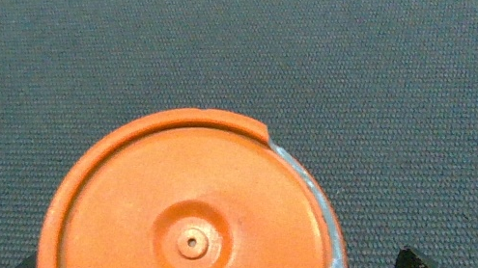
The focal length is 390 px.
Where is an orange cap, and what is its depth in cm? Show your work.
Position in the image: (191, 258)
Edges: (40, 245), (342, 245)
Apparent span = 342 - 40 = 302 px
Physical span: about 5.5 cm
Depth = focal length * physical span / apparent span = 390 * 5.5 / 302 = 7.1 cm
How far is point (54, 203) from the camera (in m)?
0.072
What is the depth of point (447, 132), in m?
0.141
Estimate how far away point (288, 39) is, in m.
0.164
